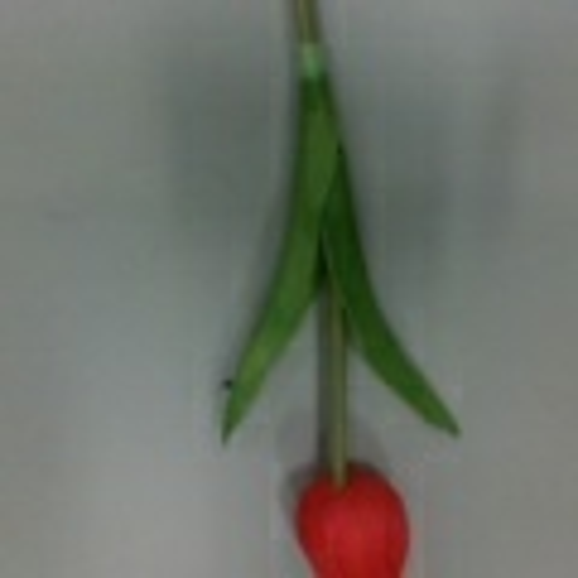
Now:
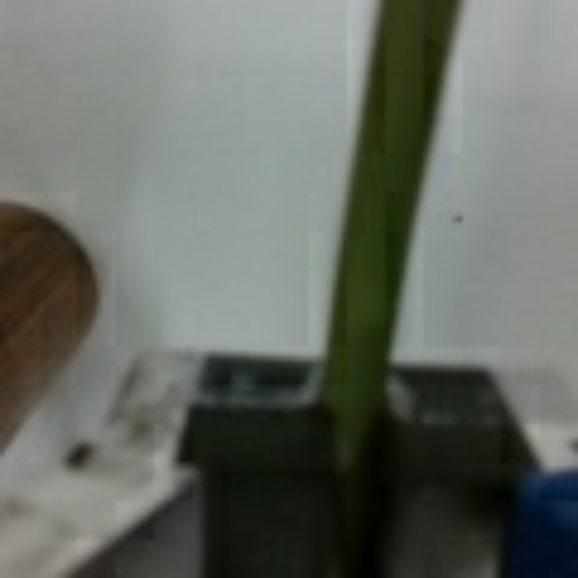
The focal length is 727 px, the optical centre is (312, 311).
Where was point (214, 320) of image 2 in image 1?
out of view
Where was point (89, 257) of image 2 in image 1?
out of view
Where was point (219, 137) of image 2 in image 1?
out of view
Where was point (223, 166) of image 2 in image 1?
out of view
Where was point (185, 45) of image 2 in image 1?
out of view
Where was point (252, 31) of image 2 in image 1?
out of view
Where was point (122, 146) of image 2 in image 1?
out of view
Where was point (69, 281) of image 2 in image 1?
out of view
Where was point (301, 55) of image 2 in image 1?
out of view
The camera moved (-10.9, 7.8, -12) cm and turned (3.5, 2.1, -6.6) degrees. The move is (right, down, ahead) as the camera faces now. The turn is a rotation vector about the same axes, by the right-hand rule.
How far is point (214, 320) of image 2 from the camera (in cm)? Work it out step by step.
Match in image 1: out of view, so can't triangulate
Depth by eye ≈ 37.2 cm
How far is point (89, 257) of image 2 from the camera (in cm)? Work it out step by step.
Match in image 1: out of view, so can't triangulate
Depth by eye ≈ 36.0 cm
